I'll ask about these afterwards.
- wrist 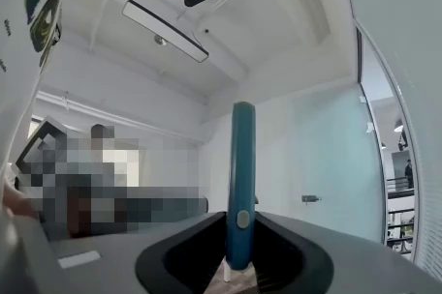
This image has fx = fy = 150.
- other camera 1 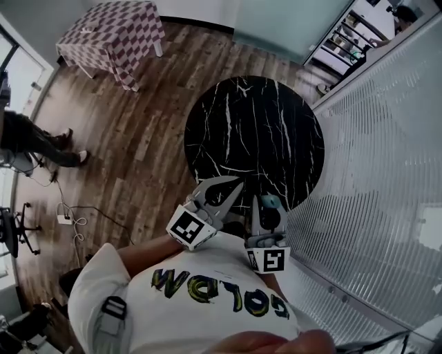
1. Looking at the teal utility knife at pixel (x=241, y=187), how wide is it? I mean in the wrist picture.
Around 1.6cm.
